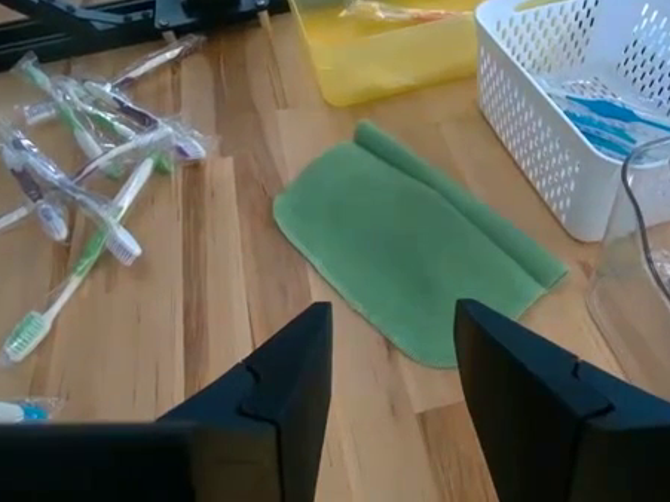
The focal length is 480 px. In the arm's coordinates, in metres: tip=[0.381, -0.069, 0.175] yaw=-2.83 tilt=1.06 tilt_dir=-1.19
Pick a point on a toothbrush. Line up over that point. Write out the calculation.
Toothbrush: at (34, 328)
Going straight down, the gripper lands at: (418, 494)
Error right in the image ≈ -0.247 m
Error up in the image ≈ 0.101 m
Image right, in the arm's axes = (cos(yaw), sin(yaw)) = (cos(-2.83), sin(-2.83)) = (-0.952, -0.307)
Image up, in the arm's axes = (-sin(yaw), cos(yaw)) = (0.307, -0.952)
Move = error right · image right + error up · image up = -0.247 · (-0.952, -0.307) + 0.101 · (0.307, -0.952) = (0.266, -0.020) m
Target = tip + move = (0.381, -0.069) + (0.266, -0.020) = (0.647, -0.089) m
Length of the move = √(0.266² + (-0.020)²) = 0.267 m
Lined up to begin with (within 0.02 m)? 0.267 ≥ 0.02, so no
